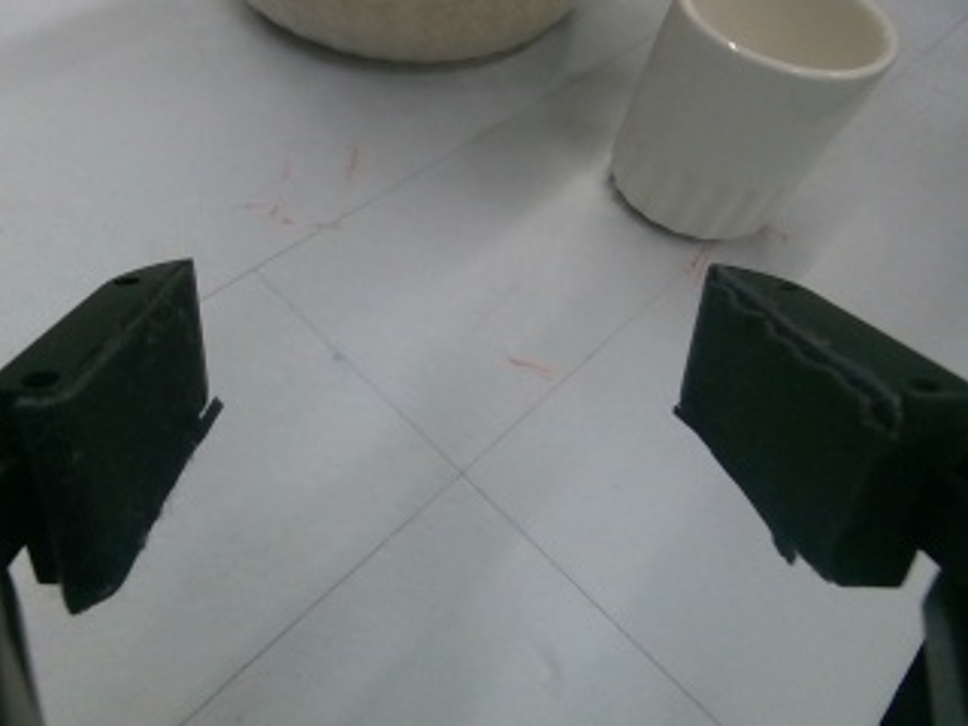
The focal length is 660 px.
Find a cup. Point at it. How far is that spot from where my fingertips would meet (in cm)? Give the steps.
Where the fingertips would meet: at (431, 334), depth ≈ 10.8 cm
Cup: at (745, 107), depth ≈ 18.7 cm
Forward = object depth − fingertip depth = 18.7 − 10.8 = 7.9 cm
Right of the fingertips ≈ 9.3 cm
Down from the fingertips ≈ -6.9 cm
Total distance = √(forward² + right² + down²) = √(7.9² + 9.3² + (-6.9)²) = 14.0 cm
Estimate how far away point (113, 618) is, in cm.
14.8
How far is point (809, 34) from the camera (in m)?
0.21
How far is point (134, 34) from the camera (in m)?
0.27
